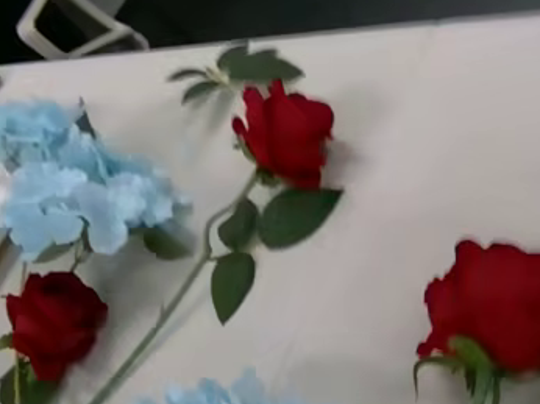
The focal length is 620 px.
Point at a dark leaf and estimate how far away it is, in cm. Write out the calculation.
Location: (230, 281)
Opposite edges: (219, 319), (241, 252)
Apparent span = sqrt((241 - 219)**2 + (319 - 252)**2) = 71 px
Actual span ~ 5.6 cm
Depth = focal length * actual span / apparent span = 620 * 5.6 / 71 = 48.9 cm
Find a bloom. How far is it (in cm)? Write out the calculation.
Location: (517, 309)
Opposite edges: (498, 367), (520, 249)
Apparent span = sqrt((520 - 498)**2 + (367 - 249)**2) = 120 px
Actual span ~ 6.1 cm
Depth = focal length * actual span / apparent span = 620 * 6.1 / 120 = 31.5 cm
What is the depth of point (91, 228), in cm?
48.8
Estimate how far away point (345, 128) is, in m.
0.514
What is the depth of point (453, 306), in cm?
30.6
